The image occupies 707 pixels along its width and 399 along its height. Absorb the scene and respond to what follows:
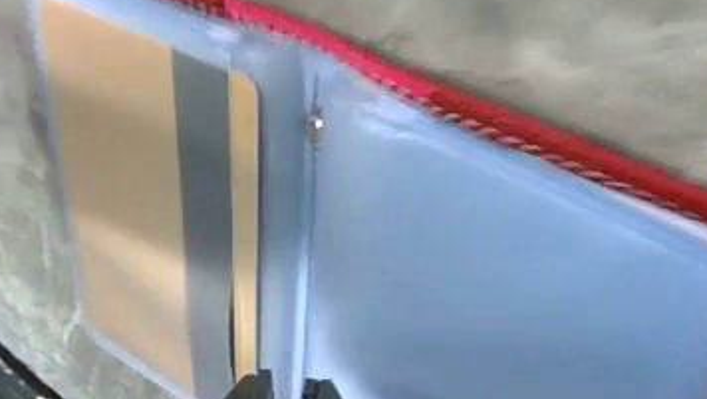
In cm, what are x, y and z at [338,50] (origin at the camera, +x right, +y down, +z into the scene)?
(-0.3, -2.2, 13.5)

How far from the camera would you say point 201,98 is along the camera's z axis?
0.486 ft

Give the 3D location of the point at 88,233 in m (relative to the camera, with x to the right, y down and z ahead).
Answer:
(-0.059, 0.008, 0.191)

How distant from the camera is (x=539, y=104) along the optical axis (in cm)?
11.7

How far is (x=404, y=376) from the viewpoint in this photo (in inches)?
5.69

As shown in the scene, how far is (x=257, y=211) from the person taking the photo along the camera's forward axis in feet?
0.499

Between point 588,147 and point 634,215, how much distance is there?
1.1 cm

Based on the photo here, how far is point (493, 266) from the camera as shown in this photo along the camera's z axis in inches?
4.91

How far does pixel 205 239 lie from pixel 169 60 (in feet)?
0.115

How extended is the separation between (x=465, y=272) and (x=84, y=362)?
0.168m

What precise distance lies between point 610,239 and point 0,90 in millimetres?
167

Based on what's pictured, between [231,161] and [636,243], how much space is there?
0.071 metres

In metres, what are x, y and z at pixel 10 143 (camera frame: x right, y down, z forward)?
(-0.092, -0.015, 0.228)

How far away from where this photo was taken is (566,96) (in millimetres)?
114

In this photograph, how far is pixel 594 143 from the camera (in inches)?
4.47

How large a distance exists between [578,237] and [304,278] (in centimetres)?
5.6

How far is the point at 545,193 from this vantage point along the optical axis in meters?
0.115

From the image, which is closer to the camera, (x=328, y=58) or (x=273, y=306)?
(x=328, y=58)

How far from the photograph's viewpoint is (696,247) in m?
0.104
